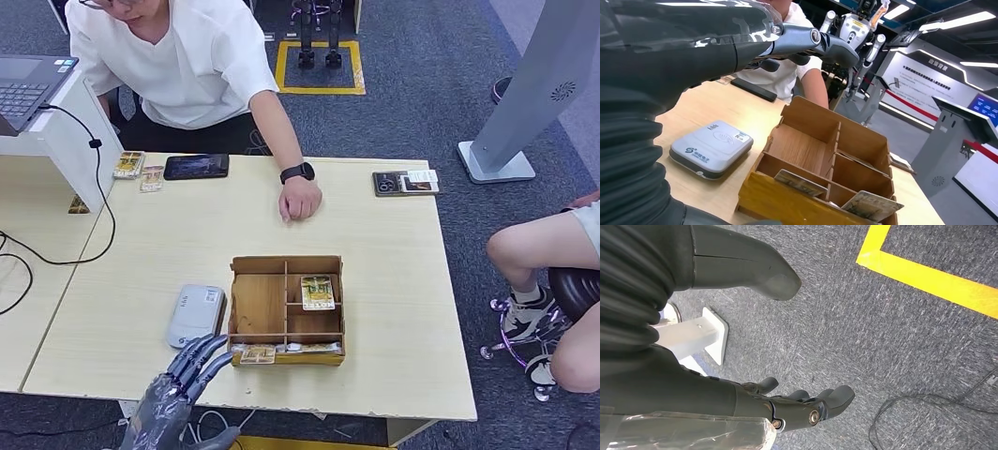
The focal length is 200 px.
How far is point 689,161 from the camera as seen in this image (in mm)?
273

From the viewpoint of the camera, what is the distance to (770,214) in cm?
25.1

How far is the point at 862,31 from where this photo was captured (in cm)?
201.6

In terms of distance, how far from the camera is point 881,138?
1.214ft
